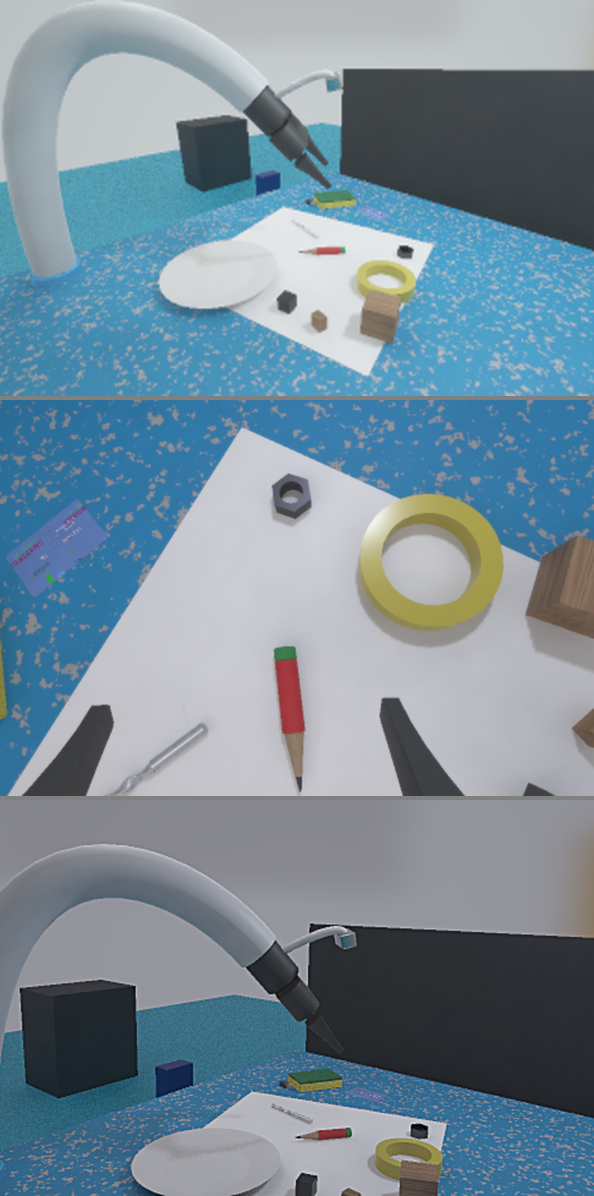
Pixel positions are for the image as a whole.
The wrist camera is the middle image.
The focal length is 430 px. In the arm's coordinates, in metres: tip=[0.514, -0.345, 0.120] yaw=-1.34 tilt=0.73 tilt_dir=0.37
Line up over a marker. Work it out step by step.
Marker: at (291, 706)
Going straight down, the gripper lands at: (286, 699)
Gap right in the picture ~ 0.003 m
Gap up in the picture ~ -0.005 m
Picture right, in the arm's axes = (cos(yaw), sin(yaw)) = (cos(-1.34), sin(-1.34)) = (0.229, -0.973)
Picture up, in the arm's axes = (-sin(yaw), cos(yaw)) = (0.973, 0.229)
Move = gap right * picture right + gap up * picture up = 0.003 * (0.229, -0.973) + (-0.005) * (0.973, 0.229) = (-0.004, -0.004) m
Target = tip + move = (0.514, -0.345) + (-0.004, -0.004) = (0.510, -0.349) m
Distance to move = sqrt((-0.004)**2 + (-0.004)**2) = 0.006 m
Lined up already (within 0.02 m)? 0.006 < 0.02, so yes
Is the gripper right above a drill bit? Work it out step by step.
Drill bit: at (150, 768)
Going straight down, the gripper lands at: (286, 699)
Gap right in the picture ~ -0.109 m
Gap up in the picture ~ -0.050 m
Picture right, in the arm's axes = (cos(yaw), sin(yaw)) = (cos(-1.34), sin(-1.34)) = (0.229, -0.973)
Picture up, in the arm's axes = (-sin(yaw), cos(yaw)) = (0.973, 0.229)
Move = gap right * picture right + gap up * picture up = -0.109 * (0.229, -0.973) + (-0.050) * (0.973, 0.229) = (-0.074, 0.095) m
Target = tip + move = (0.514, -0.345) + (-0.074, 0.095) = (0.440, -0.250) m
Distance to move = sqrt((-0.074)**2 + 0.095**2) = 0.120 m
Lined up (within 0.02 m)? 0.120 >= 0.02, so no
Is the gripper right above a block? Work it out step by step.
Block: at (572, 588)
Going straight down, the gripper lands at: (286, 699)
Gap right in the picture ~ 0.202 m
Gap up in the picture ~ 0.071 m
Picture right, in the arm's axes = (cos(yaw), sin(yaw)) = (cos(-1.34), sin(-1.34)) = (0.229, -0.973)
Picture up, in the arm's axes = (-sin(yaw), cos(yaw)) = (0.973, 0.229)
Move = gap right * picture right + gap up * picture up = 0.202 * (0.229, -0.973) + 0.071 * (0.973, 0.229) = (0.115, -0.180) m
Target = tip + move = (0.514, -0.345) + (0.115, -0.180) = (0.629, -0.525) m
Distance to move = sqrt(0.115**2 + (-0.180)**2) = 0.214 m
Lined up (within 0.02 m)? 0.214 >= 0.02, so no
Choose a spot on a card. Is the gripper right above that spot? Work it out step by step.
Card: at (56, 547)
Going straight down, the gripper lands at: (286, 699)
Gap right in the picture ~ -0.214 m
Gap up in the picture ~ 0.140 m
Picture right, in the arm's axes = (cos(yaw), sin(yaw)) = (cos(-1.34), sin(-1.34)) = (0.229, -0.973)
Picture up, in the arm's axes = (-sin(yaw), cos(yaw)) = (0.973, 0.229)
Move = gap right * picture right + gap up * picture up = -0.214 * (0.229, -0.973) + 0.140 * (0.973, 0.229) = (0.087, 0.240) m
Target = tip + move = (0.514, -0.345) + (0.087, 0.240) = (0.601, -0.105) m
Distance to move = sqrt(0.087**2 + 0.240**2) = 0.255 m
Lined up (within 0.02 m)? 0.255 >= 0.02, so no
